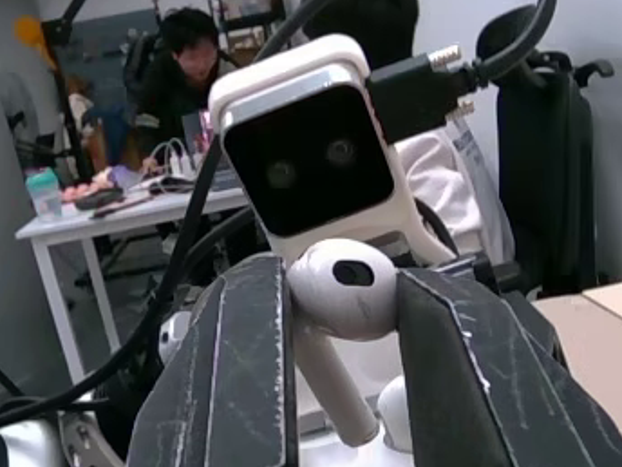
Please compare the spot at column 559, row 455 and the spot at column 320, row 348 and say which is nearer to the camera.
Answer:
the spot at column 559, row 455
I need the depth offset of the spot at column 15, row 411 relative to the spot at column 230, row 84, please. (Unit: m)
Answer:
0.111 meters
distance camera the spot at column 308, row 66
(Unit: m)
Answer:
0.191 meters
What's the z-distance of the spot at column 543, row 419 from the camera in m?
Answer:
0.065 meters
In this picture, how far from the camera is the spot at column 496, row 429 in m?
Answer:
0.063 meters
